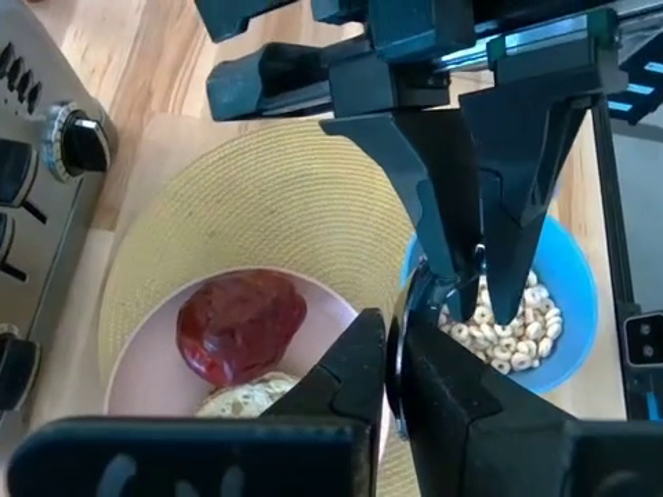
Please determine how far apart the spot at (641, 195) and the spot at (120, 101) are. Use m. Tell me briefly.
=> ~1.695 meters
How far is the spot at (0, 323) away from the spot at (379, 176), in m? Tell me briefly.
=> About 0.304 meters.
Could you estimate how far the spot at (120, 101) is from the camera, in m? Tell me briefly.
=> 0.414 meters from the camera.
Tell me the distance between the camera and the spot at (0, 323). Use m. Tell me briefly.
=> 0.274 meters from the camera.
